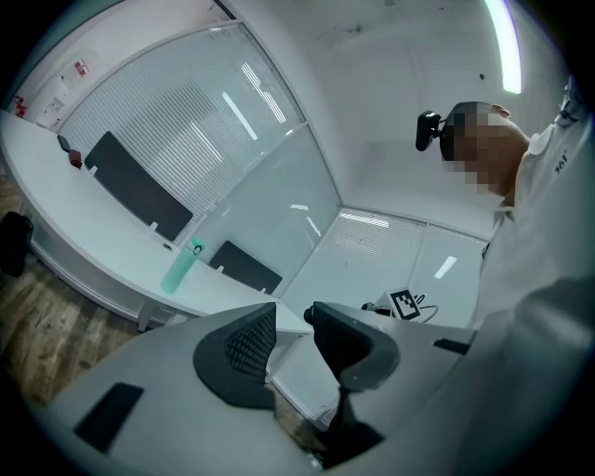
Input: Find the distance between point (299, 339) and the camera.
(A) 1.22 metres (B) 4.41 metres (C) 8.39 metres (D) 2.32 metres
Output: (A) 1.22 metres
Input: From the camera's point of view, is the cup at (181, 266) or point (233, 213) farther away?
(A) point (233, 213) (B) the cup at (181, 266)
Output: (A) point (233, 213)
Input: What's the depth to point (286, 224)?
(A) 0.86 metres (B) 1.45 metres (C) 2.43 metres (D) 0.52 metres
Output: (B) 1.45 metres
